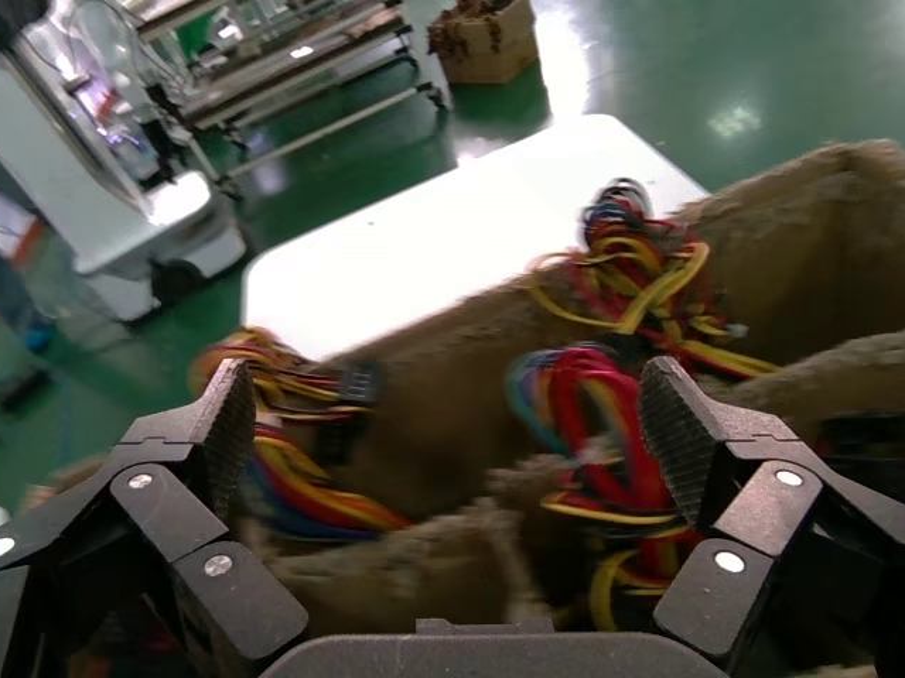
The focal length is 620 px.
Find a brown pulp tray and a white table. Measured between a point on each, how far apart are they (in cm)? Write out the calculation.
Brown pulp tray: pixel (874, 212), depth ~ 25.0 cm
White table: pixel (436, 247), depth ~ 81.3 cm
Difference in the image plane ~ 16.6 cm
Depth difference = 81.3 - 25.0 = 56.3 cm
Distance = sqrt(difference in the image plane**2 + depth difference**2) = sqrt(16.6**2 + 56.3**2) = 58.7 cm
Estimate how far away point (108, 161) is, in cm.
230.3
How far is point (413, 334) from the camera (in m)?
0.279
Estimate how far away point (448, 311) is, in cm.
28.0
